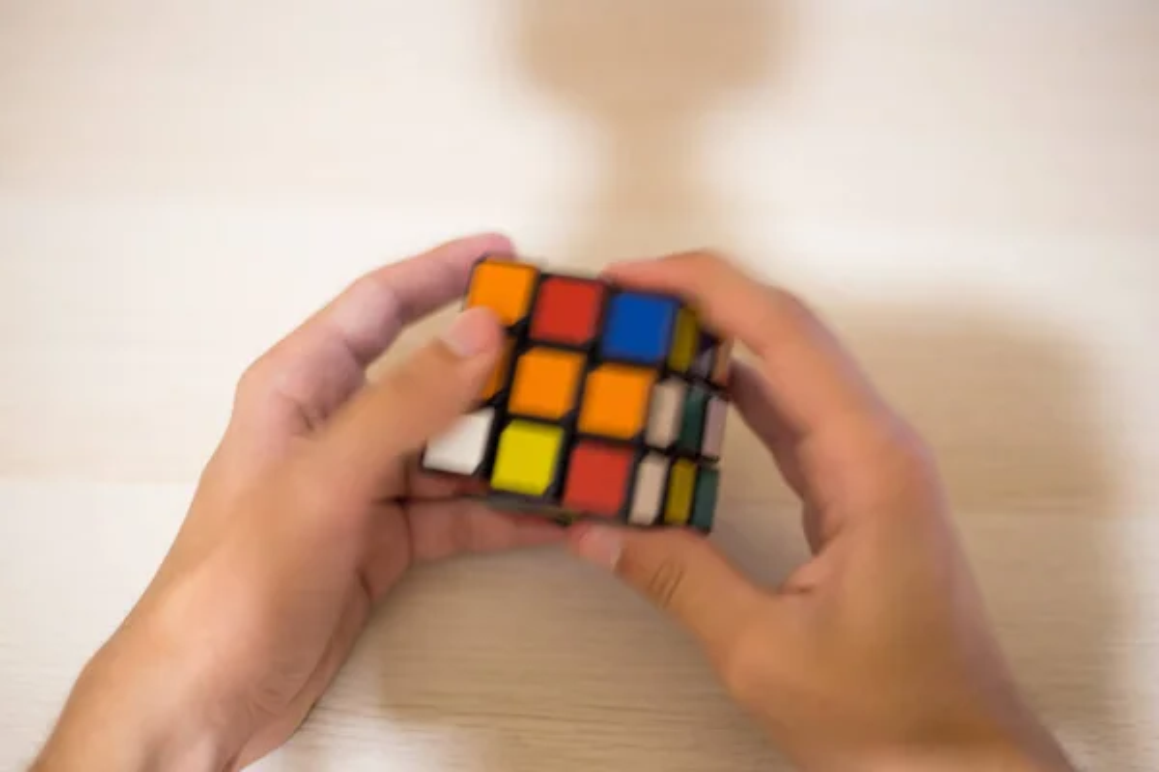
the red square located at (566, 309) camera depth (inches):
17
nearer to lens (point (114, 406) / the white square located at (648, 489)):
white square located at (648, 489)
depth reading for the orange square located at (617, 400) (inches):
16
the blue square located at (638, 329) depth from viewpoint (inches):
17
